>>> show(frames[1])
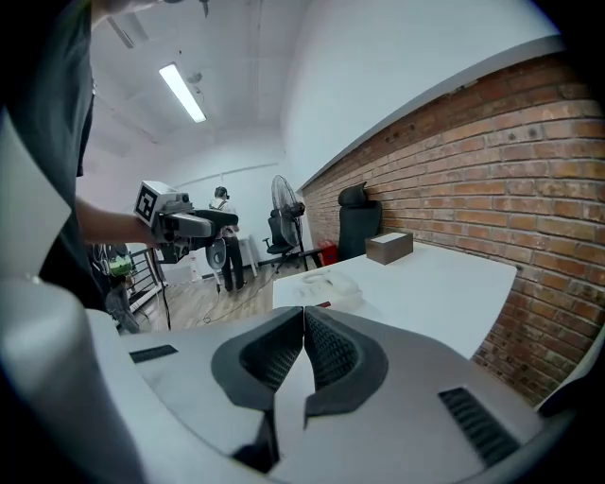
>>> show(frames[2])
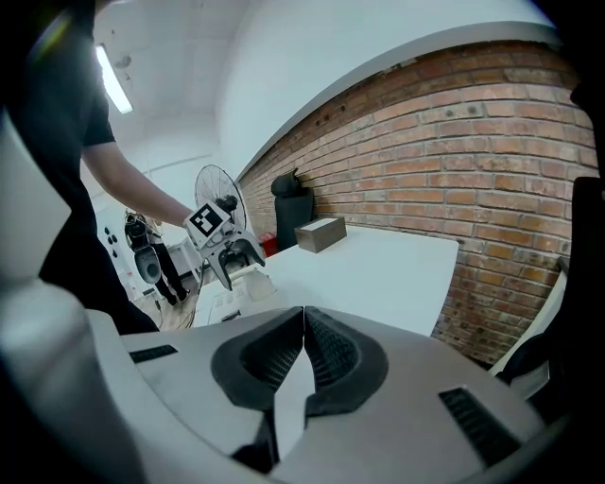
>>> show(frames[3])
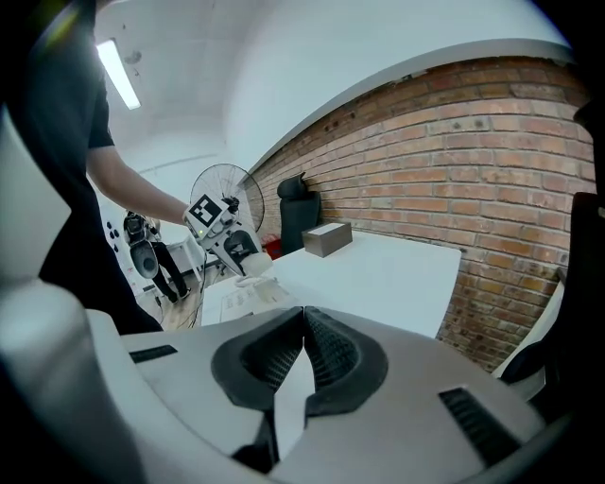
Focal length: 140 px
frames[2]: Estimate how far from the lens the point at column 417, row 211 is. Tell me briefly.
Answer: Depth: 0.50 meters.
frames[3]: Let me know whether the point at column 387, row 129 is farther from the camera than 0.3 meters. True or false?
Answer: True
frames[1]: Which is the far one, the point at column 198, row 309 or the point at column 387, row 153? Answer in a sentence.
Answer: The point at column 198, row 309 is the farther one.
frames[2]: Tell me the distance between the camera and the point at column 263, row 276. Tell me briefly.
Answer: Looks like 0.33 meters.
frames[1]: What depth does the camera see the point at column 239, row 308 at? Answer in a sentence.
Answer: It's about 1.72 meters away.
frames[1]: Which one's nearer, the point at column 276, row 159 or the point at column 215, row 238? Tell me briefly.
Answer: The point at column 215, row 238, I think.
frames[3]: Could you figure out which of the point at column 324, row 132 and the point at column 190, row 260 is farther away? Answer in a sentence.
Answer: The point at column 190, row 260 is more distant.
